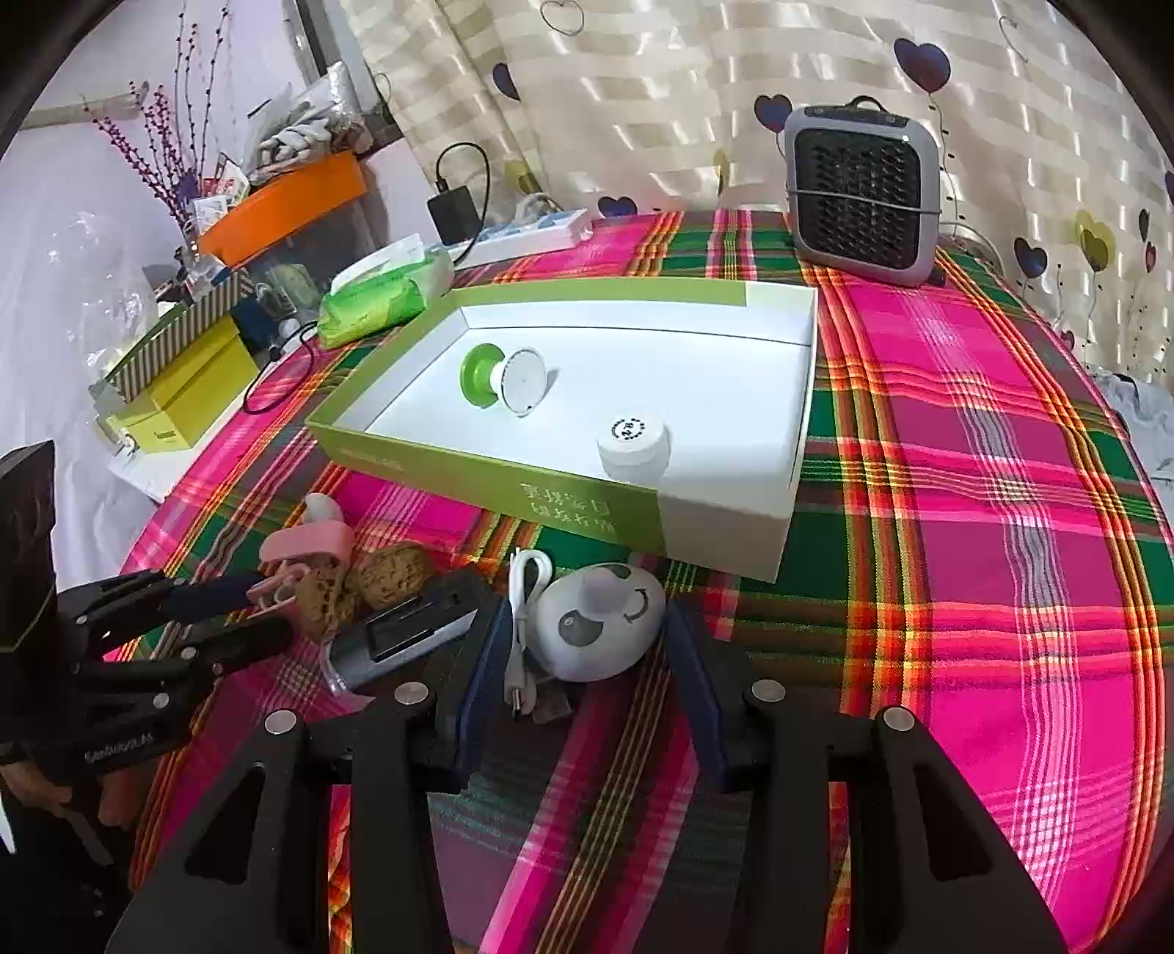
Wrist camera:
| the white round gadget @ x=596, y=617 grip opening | 1.4 inches. |
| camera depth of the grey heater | 7.9 inches. |
